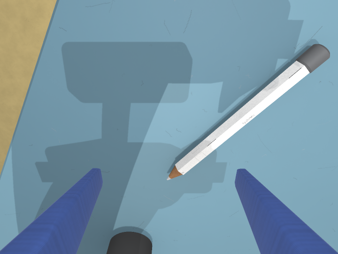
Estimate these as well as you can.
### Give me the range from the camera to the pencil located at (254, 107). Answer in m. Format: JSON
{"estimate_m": 0.101}

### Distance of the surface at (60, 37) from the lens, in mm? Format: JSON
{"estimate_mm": 94}

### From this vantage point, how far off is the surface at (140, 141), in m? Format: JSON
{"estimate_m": 0.122}

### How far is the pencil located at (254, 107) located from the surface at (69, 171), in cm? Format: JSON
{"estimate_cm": 13.0}

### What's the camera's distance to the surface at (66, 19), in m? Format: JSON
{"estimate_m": 0.091}

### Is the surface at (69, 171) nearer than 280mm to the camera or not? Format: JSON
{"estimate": true}

